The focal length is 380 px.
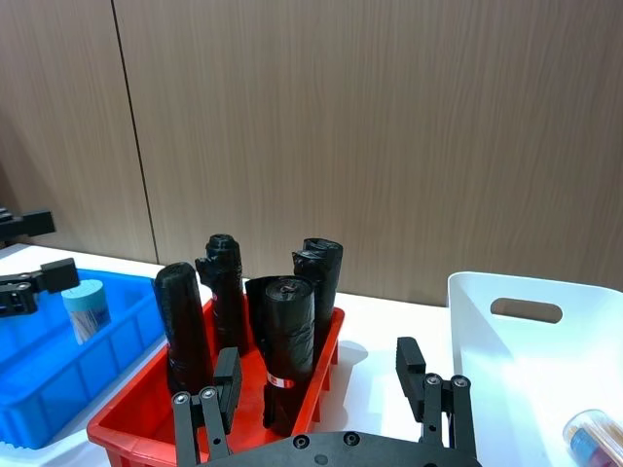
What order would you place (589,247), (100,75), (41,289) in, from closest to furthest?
1. (41,289)
2. (589,247)
3. (100,75)

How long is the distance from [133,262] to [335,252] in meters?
0.524

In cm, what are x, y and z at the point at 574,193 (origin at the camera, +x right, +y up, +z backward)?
(34.6, 5.3, -49.5)

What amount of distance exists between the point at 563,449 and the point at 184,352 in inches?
15.04

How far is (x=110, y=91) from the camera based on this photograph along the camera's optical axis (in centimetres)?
65.9

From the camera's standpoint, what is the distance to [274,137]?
1.965 ft

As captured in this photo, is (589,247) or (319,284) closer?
(319,284)

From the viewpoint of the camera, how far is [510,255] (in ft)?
1.803

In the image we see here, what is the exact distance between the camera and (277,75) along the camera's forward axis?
1.846 ft

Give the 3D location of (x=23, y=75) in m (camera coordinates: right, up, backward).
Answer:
(-0.527, 0.293, -0.702)

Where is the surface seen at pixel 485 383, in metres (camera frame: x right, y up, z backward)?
(0.208, -0.178, -0.450)

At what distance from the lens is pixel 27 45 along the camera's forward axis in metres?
0.675

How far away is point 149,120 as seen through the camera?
0.657m

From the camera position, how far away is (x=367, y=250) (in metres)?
0.617

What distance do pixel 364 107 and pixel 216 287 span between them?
319mm

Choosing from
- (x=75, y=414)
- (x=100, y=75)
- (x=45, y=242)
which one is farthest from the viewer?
(x=45, y=242)

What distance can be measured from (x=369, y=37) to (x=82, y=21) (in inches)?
18.88

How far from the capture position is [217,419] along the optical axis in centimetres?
12.6

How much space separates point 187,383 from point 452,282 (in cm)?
31.6

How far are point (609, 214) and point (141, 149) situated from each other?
726 millimetres

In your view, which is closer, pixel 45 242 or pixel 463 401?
pixel 463 401

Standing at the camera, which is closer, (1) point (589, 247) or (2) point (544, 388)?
(2) point (544, 388)

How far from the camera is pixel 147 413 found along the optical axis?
37.5cm
